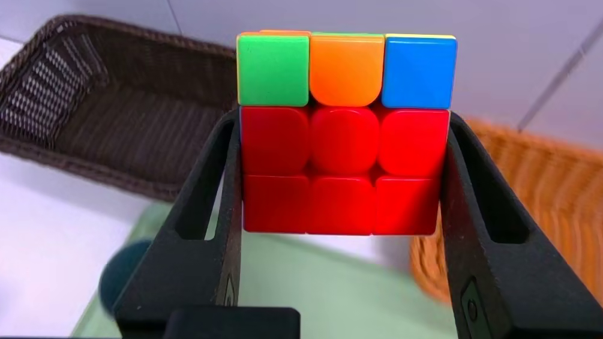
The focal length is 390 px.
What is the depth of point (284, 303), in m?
0.407
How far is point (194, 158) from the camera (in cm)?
49.8
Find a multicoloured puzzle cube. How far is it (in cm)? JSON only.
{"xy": [344, 158], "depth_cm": 11.5}
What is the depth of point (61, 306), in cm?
41.2
